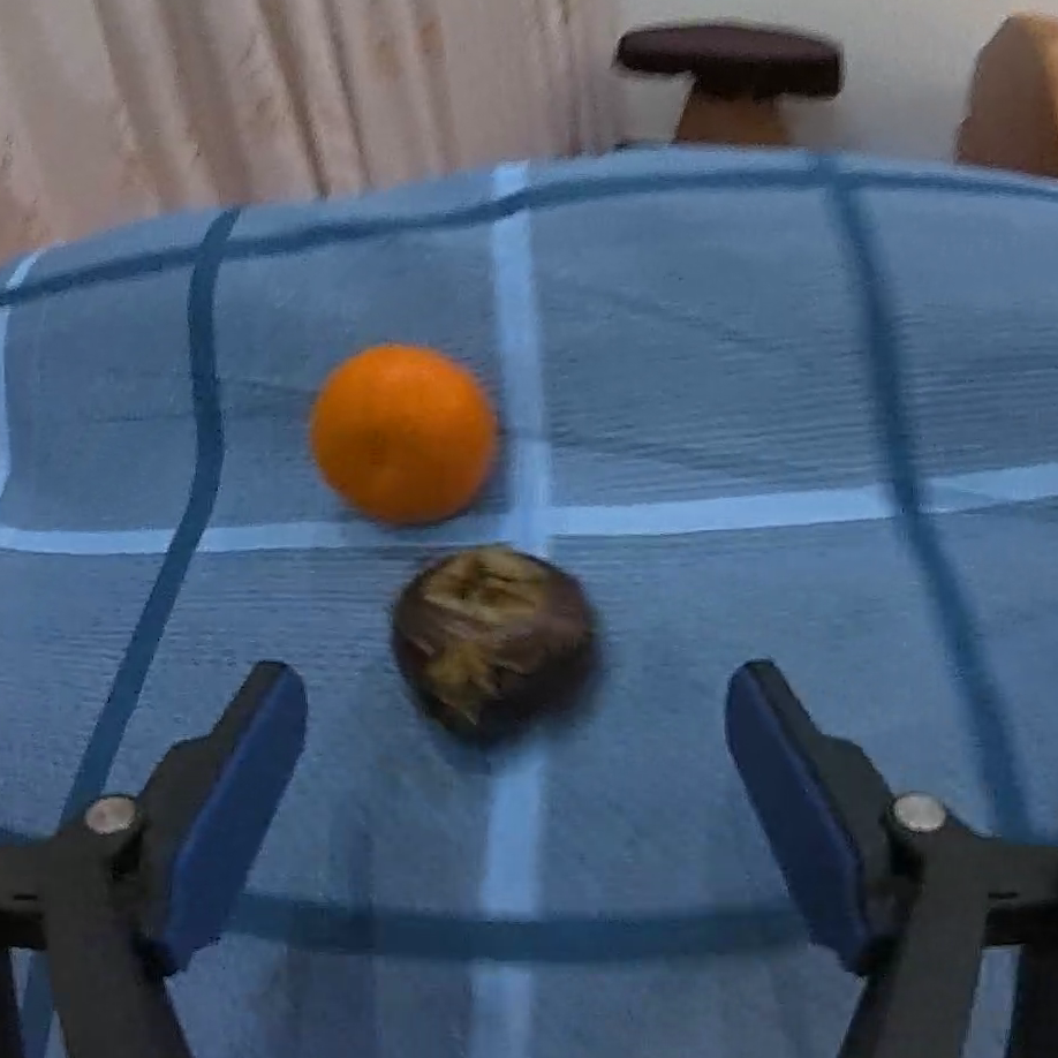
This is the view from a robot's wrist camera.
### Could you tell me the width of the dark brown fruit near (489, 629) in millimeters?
approximately 40mm

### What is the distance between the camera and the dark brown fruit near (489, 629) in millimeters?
approximately 136mm

